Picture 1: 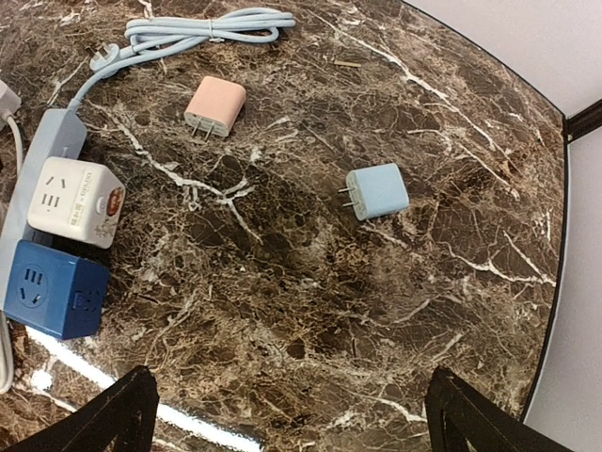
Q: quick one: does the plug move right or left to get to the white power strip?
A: left
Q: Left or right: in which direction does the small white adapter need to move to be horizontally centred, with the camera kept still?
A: right
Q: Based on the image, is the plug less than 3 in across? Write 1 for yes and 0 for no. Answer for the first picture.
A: 1
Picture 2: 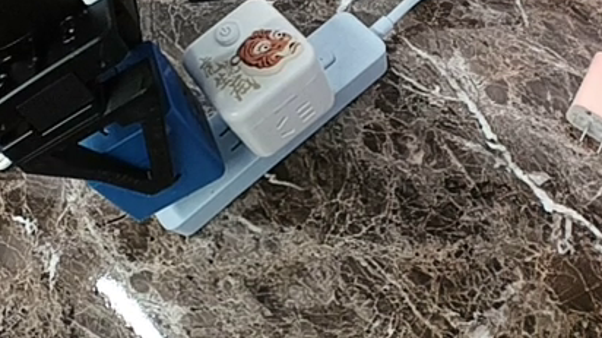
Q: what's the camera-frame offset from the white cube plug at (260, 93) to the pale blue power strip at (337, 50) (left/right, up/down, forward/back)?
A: right: 1.8 in, up: 1.4 in, forward: 2.5 in
